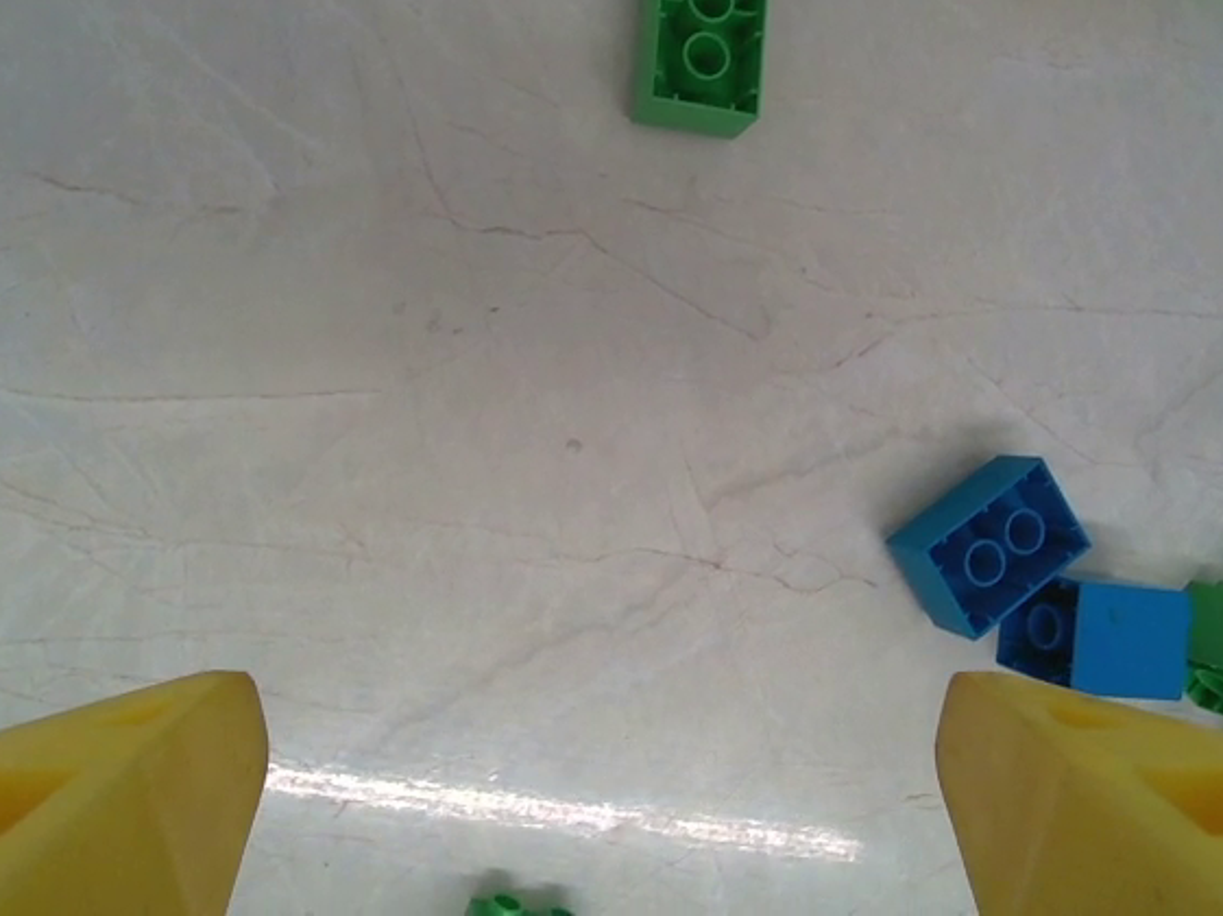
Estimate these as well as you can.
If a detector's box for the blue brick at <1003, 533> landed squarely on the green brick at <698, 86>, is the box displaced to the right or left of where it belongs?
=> Left.
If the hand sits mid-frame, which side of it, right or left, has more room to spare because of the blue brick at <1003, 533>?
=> Left.
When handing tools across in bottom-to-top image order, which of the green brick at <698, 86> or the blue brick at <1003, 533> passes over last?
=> The green brick.
